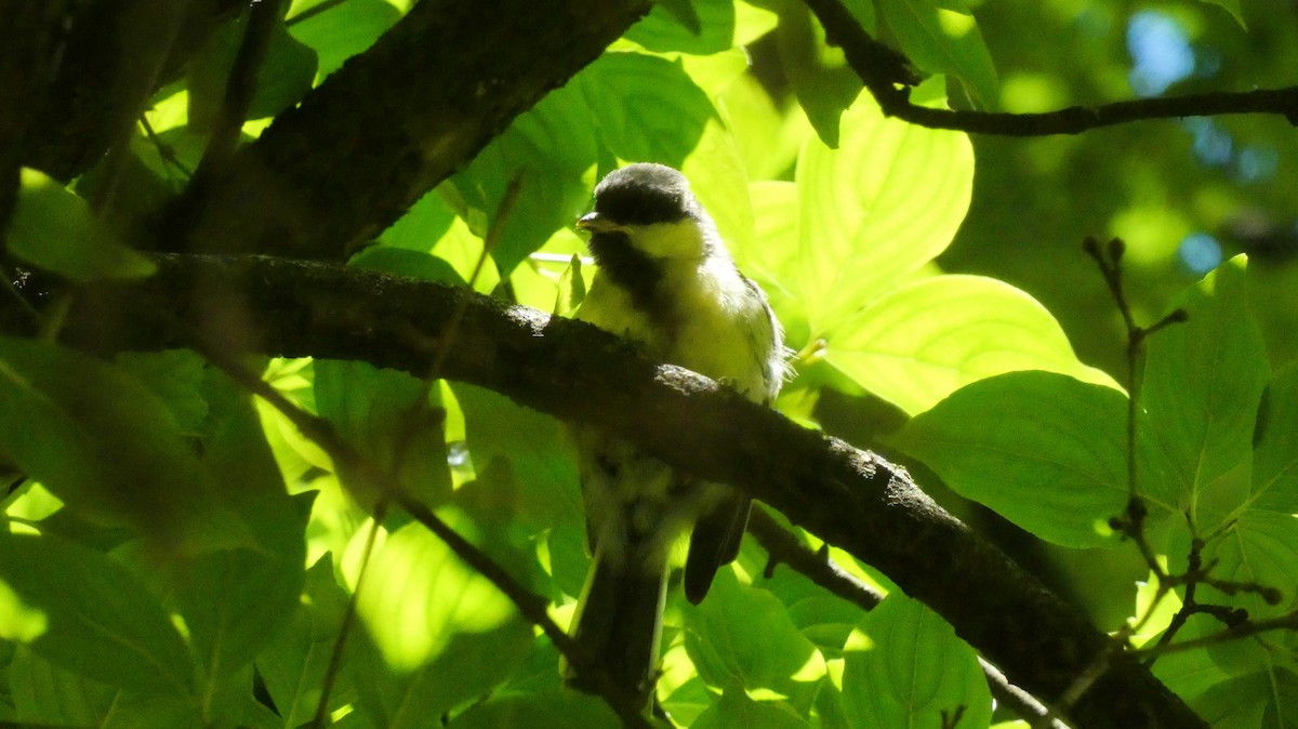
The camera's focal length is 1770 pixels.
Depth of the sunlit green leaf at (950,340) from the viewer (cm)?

48.5 centimetres

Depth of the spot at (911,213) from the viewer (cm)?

49.5 centimetres

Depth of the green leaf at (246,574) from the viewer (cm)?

37.5 centimetres

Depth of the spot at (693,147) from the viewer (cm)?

48.6 centimetres

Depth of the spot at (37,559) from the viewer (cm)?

35.1 centimetres

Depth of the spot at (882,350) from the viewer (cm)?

49.3 centimetres

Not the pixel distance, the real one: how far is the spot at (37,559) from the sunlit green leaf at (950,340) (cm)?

24.8 centimetres

